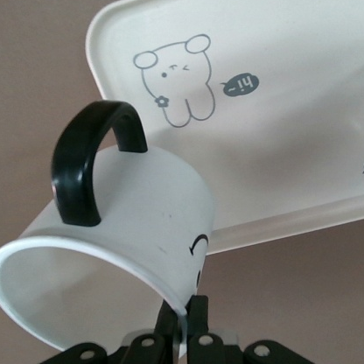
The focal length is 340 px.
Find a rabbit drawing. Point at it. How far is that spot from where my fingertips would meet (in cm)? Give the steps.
Where the fingertips would meet: pixel (186, 314), depth ≈ 16.4 cm
Rabbit drawing: pixel (176, 82), depth ≈ 26.3 cm
Forward = object depth - fingertip depth = 26.3 - 16.4 = 9.9 cm
Right of the fingertips ≈ -1.3 cm
Down from the fingertips ≈ -14.3 cm
Total distance = √(forward² + right² + down²) = √(9.9² + (-1.3)² + (-14.3)²) = 17.4 cm
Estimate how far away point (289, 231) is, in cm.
31.3
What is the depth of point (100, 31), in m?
0.24
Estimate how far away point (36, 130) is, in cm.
28.1
